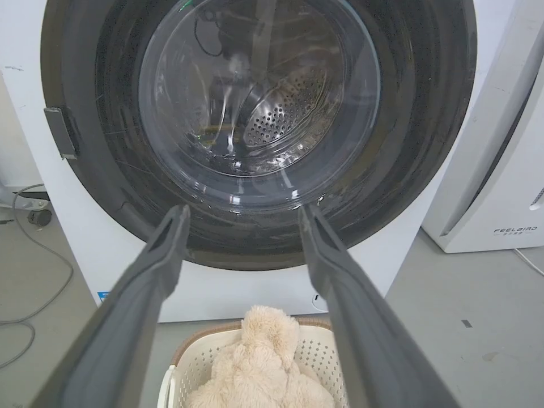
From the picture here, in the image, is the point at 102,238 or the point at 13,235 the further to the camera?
the point at 13,235

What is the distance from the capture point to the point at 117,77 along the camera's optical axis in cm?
29.7

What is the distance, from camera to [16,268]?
0.701m

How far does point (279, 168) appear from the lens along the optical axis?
441 millimetres

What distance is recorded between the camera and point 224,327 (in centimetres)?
46.0

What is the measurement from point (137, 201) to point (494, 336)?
81.6 centimetres

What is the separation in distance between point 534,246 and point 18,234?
1.640m

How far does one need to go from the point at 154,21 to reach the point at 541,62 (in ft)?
2.361

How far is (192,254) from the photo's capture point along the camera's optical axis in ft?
1.391

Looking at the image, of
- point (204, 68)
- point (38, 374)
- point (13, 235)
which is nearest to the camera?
point (204, 68)

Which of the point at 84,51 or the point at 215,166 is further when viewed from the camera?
the point at 215,166

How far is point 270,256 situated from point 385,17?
13.68 inches

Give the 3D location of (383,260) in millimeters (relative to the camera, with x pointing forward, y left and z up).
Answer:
(557, -215, -111)

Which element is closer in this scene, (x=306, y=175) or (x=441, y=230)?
(x=306, y=175)

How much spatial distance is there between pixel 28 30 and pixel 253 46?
250 mm

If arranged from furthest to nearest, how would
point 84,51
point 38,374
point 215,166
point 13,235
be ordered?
point 13,235, point 38,374, point 215,166, point 84,51

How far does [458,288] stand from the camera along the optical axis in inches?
30.16

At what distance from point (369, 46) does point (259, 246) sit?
0.311m

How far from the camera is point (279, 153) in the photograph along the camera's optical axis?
43.3 cm

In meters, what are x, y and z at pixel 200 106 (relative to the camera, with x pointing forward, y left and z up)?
(0.369, 0.100, 0.134)

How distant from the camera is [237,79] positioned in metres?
0.355

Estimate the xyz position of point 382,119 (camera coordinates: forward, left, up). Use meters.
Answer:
(0.361, -0.140, 0.109)

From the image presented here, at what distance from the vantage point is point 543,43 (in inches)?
21.03
